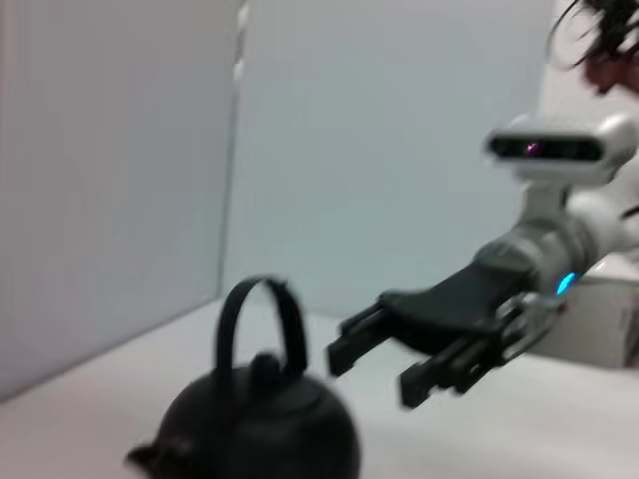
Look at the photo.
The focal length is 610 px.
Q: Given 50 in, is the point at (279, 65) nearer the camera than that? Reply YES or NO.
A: YES.
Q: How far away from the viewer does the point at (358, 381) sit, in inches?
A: That's 23.7 in.
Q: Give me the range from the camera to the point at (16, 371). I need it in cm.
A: Roughly 53.5 cm.
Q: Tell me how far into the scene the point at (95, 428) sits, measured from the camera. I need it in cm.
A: It's 47.3 cm away.
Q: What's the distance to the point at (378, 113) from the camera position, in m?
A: Depth: 0.803 m.
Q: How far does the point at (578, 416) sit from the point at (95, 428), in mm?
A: Estimated: 426 mm.
